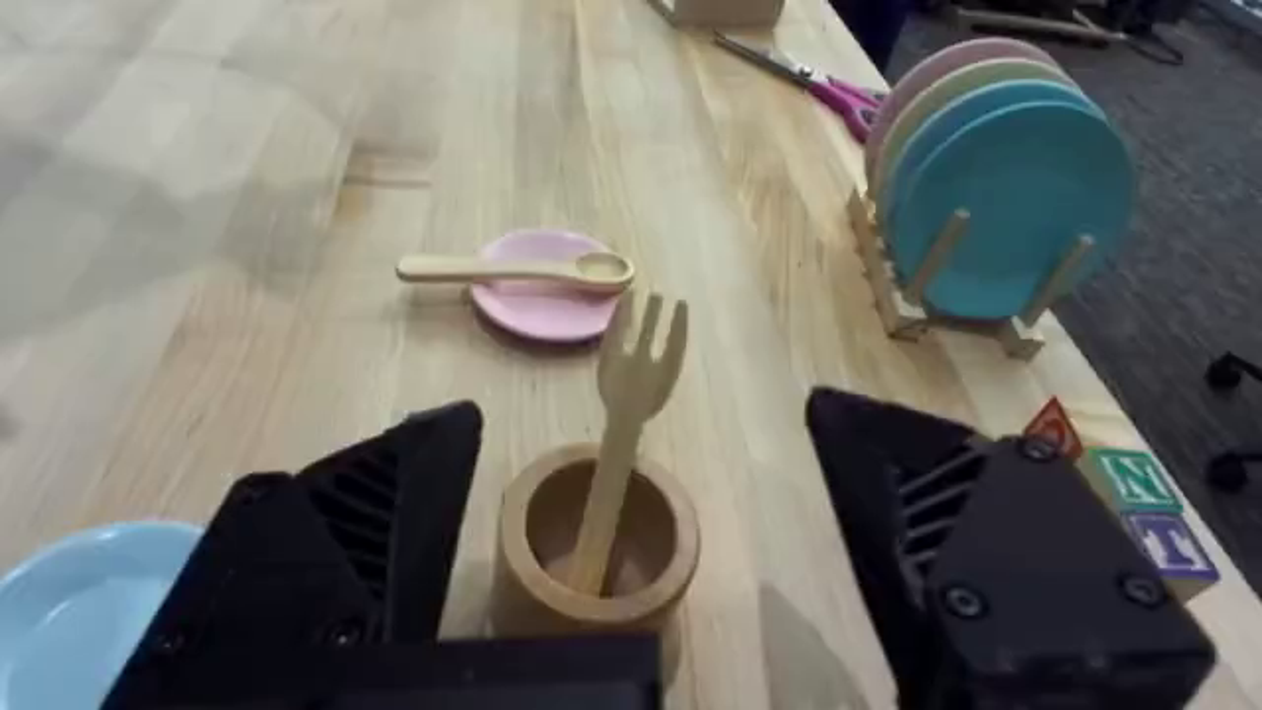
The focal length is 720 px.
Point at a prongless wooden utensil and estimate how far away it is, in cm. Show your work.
Location: (598, 273)
Endpoints: (397, 272), (633, 272)
Size in pixels = 633 - 397 = 236 px
Physical size ≈ 10.9 cm
Distance from the camera = focal length × physical size / size in pixels = 720 × 10.9 / 236 = 33.3 cm
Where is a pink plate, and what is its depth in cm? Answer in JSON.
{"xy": [545, 312], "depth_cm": 33.6}
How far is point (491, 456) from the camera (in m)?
0.28
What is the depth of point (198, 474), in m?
0.26
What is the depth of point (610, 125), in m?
0.48
